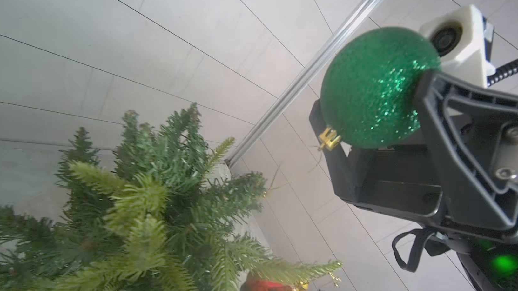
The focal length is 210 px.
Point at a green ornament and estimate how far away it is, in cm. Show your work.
Position in the image: (374, 72)
Opposite edges: (327, 69), (412, 97)
Span in pixels = √((412 − 327)² + (97 − 69)²) = 89 px
True span ≈ 4.2 cm
Depth = focal length × true span / span in pixels = 210 × 4.2 / 89 = 9.9 cm
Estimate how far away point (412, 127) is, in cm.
10.6
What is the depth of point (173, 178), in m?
0.17
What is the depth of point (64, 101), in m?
0.44
